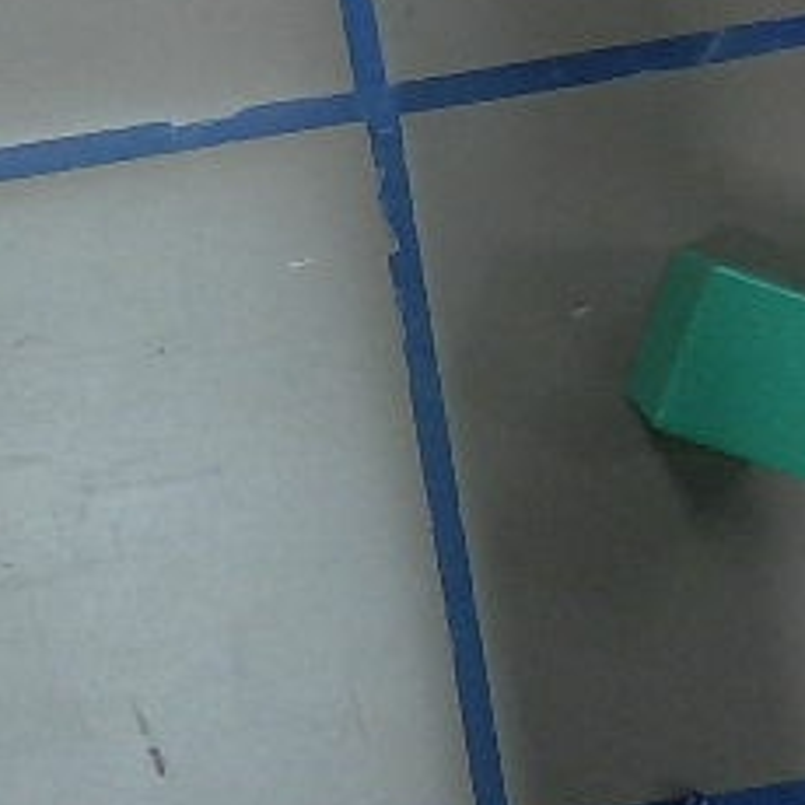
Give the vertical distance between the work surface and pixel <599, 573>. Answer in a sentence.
Its height is 0.0 cm.
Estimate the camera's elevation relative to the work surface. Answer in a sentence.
The camera is at 49.3 cm.
